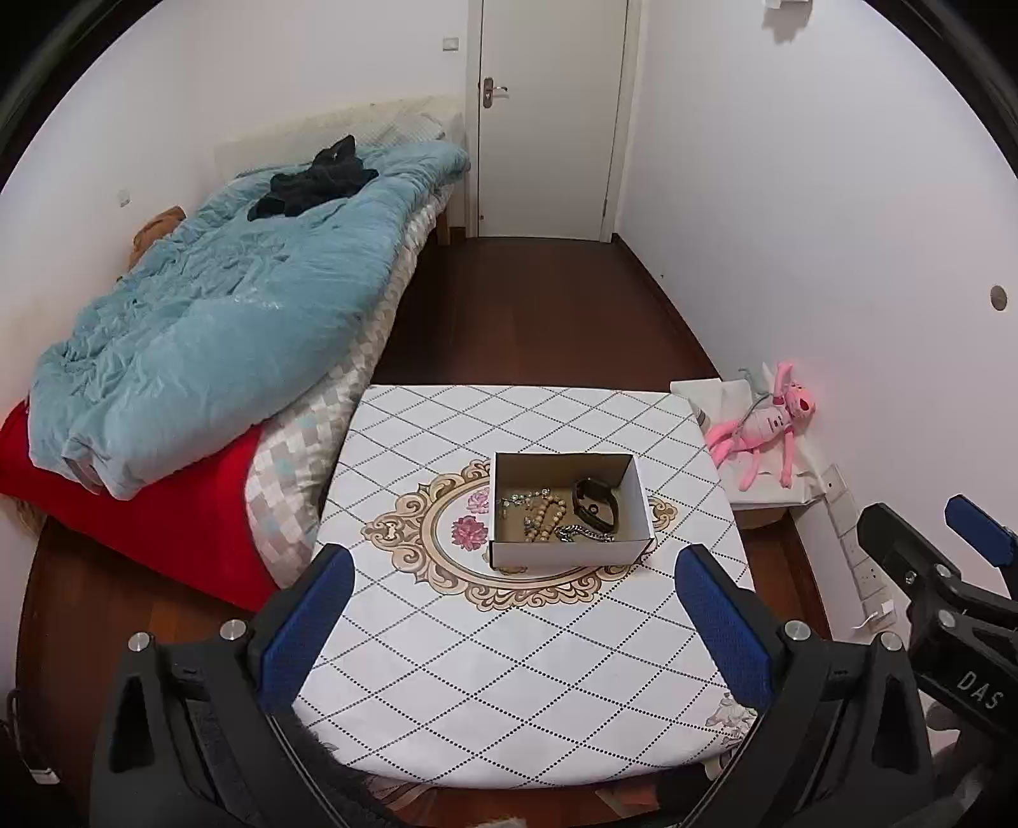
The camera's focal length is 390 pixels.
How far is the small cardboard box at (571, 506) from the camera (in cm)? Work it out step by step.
Physical size ~ 13.8 cm
Endpoints: (571, 453), (571, 566)
Apparent size = 566 - 453 = 113 px
Distance from the camera = focal length * physical size / apparent size = 390 * 13.8 / 113 = 47.6 cm
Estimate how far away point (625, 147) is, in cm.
179.2
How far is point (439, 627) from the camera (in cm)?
39.0
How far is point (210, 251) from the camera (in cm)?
94.3
